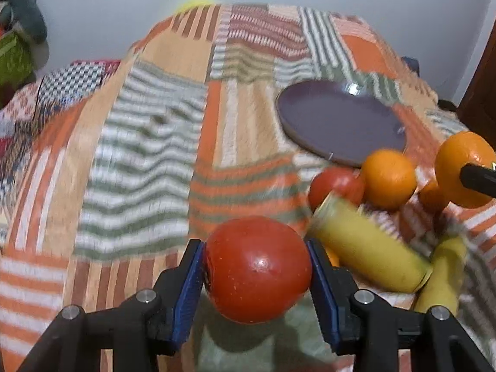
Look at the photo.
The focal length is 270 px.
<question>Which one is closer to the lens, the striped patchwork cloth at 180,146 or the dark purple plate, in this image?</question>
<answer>striped patchwork cloth</answer>
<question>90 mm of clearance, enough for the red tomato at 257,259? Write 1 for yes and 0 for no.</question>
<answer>1</answer>
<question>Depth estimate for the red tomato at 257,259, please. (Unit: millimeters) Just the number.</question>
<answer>91</answer>
